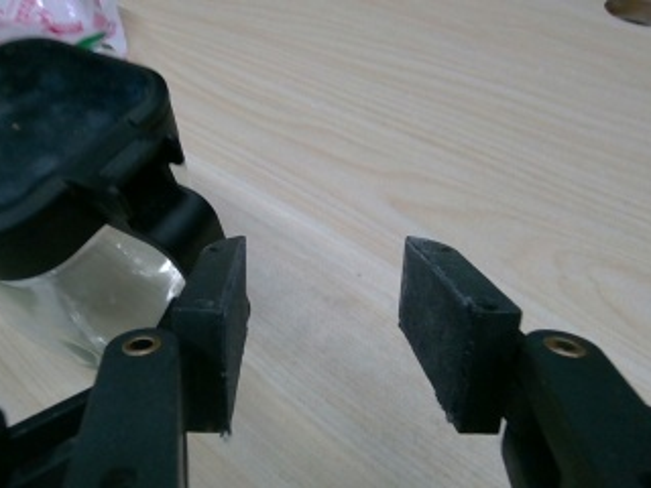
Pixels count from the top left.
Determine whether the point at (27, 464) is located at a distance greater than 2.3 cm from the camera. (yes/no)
yes

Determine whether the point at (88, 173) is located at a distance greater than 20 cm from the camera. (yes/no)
no

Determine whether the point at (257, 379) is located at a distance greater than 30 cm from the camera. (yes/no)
no

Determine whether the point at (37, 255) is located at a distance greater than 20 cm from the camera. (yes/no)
no

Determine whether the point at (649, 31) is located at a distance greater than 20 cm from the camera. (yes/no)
yes

